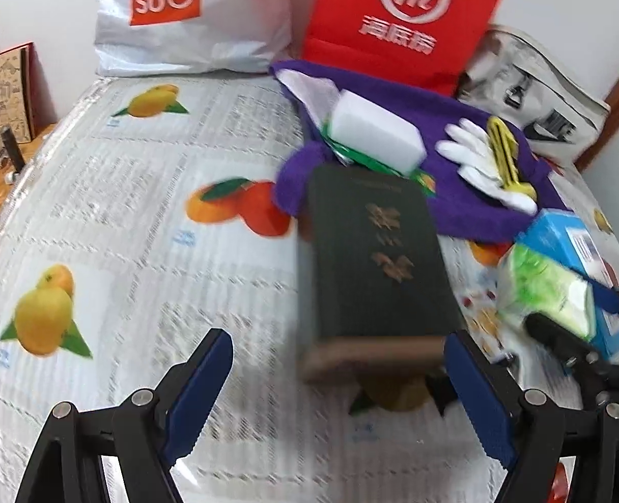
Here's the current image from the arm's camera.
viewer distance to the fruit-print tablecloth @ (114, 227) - 19.8 centimetres
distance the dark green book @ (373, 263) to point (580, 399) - 27.2 centimetres
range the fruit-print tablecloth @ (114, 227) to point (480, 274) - 30.4 centimetres
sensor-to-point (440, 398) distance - 18.2 centimetres
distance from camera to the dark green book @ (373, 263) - 15.3 centimetres
